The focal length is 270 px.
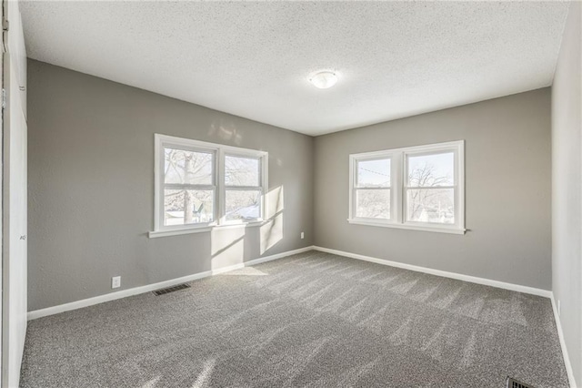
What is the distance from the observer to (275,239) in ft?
16.9

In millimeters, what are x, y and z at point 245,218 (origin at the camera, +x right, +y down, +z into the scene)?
(-784, 411, 4676)

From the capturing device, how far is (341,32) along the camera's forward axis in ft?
7.27

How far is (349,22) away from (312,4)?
0.35 metres

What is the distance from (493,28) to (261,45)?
187 cm

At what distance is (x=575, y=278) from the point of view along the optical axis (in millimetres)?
1688

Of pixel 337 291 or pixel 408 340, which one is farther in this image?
pixel 337 291

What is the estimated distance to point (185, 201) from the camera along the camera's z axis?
3.88m

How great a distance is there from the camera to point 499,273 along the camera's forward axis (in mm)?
3621

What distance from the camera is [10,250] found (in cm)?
134

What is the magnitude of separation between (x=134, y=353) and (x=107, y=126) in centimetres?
242

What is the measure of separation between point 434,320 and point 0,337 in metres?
3.16

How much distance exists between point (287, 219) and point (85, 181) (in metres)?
3.31

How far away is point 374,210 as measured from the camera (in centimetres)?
501

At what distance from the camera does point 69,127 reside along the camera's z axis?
2.87 m

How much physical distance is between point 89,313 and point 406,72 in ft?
13.5

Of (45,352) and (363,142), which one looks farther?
(363,142)

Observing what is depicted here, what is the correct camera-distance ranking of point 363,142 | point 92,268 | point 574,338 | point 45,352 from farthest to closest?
point 363,142
point 92,268
point 45,352
point 574,338

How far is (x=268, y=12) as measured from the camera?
2.00m

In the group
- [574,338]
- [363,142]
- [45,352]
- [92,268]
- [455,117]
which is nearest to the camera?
[574,338]

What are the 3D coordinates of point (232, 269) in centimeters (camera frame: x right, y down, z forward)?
(-94, 121, 441)

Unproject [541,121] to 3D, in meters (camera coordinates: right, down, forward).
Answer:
(3.06, -0.88, 3.35)

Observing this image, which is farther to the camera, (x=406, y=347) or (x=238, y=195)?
(x=238, y=195)
